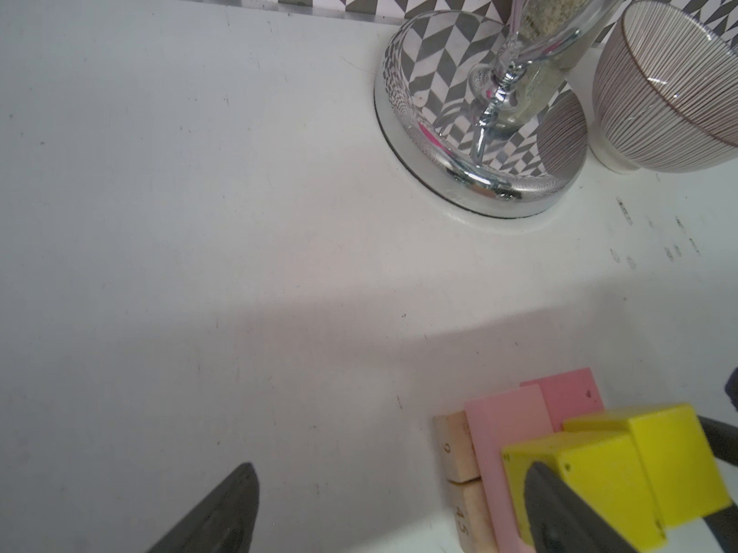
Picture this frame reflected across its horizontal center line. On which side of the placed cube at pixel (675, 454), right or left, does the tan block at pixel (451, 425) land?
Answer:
left
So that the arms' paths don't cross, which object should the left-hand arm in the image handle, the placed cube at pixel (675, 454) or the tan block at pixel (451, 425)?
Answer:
the tan block
